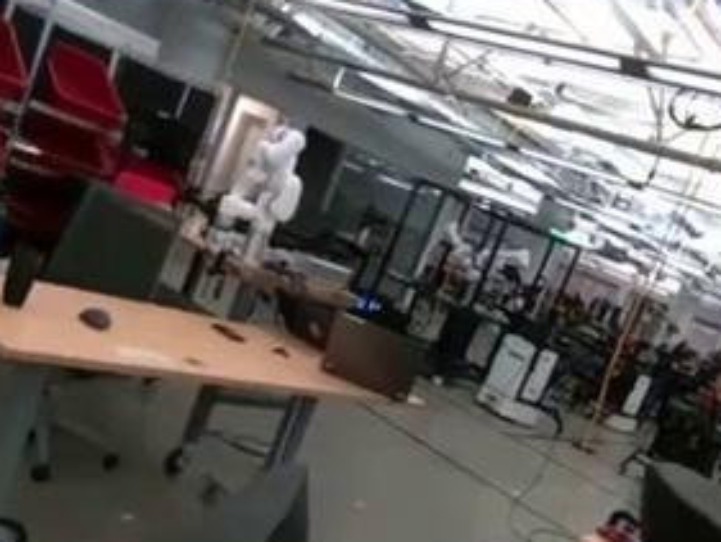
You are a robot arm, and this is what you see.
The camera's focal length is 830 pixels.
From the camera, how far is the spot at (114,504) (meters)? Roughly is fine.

3.06 meters

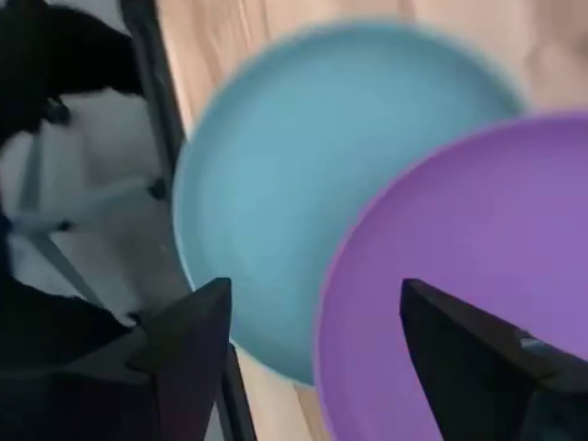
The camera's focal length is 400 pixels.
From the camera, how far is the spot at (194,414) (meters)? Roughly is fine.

0.07 meters

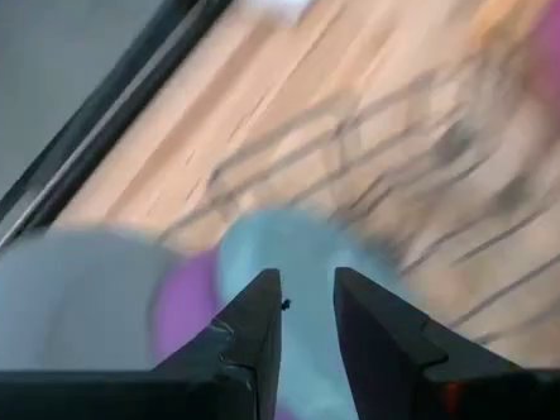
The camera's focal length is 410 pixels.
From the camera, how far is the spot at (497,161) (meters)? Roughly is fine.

0.42 meters

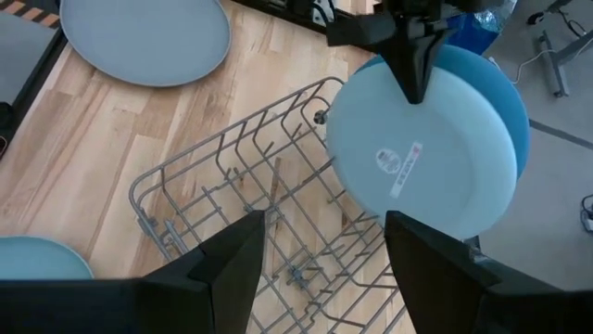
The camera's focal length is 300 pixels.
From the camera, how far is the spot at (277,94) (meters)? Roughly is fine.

0.56 meters

